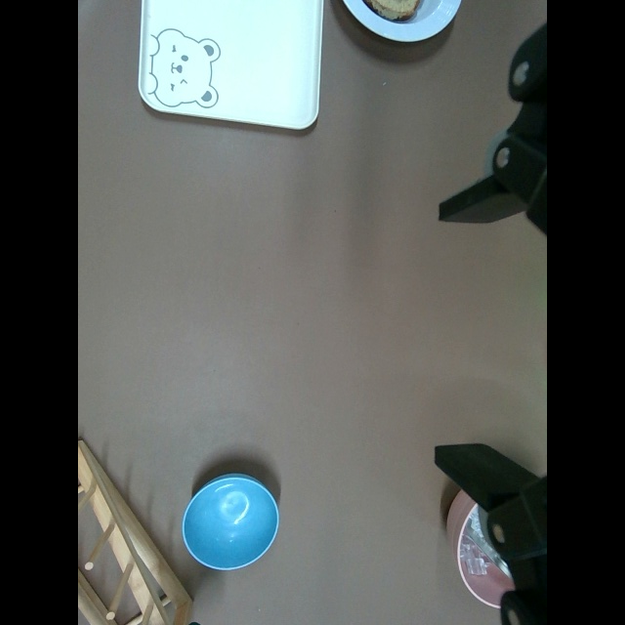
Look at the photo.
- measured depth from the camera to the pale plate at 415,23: 59.8 cm
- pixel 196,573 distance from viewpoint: 58.3 cm
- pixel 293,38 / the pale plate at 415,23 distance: 19.6 cm
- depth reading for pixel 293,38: 59.2 cm
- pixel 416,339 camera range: 63.7 cm
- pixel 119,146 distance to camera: 55.4 cm
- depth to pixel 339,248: 61.2 cm
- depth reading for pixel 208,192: 57.6 cm
